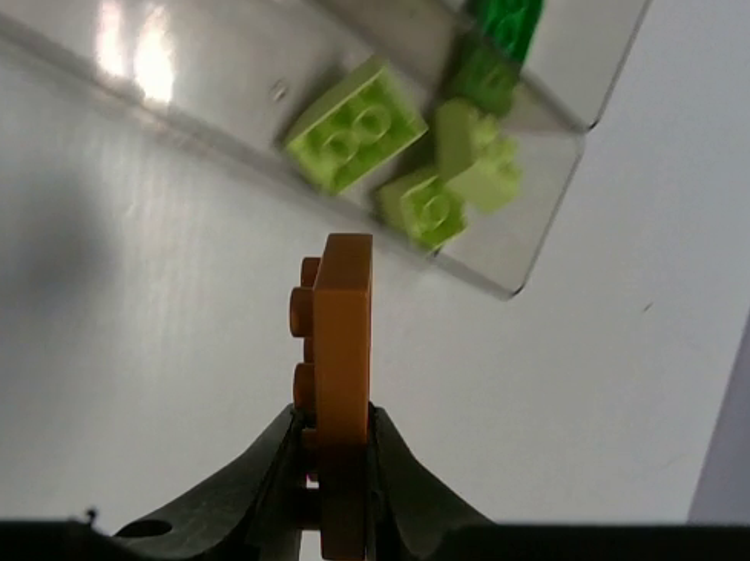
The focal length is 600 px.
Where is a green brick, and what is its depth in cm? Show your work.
Position in the image: (362, 121)
Edge pixels: (299, 167), (401, 93)
Apparent span = √((401 - 299)² + (167 - 93)²) = 126 px
True span ≈ 4.9 cm
Depth = focal length · true span / apparent span = 600 · 4.9 / 126 = 23.3 cm
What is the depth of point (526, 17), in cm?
28.4
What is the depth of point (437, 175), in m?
0.266
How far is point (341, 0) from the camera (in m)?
0.242
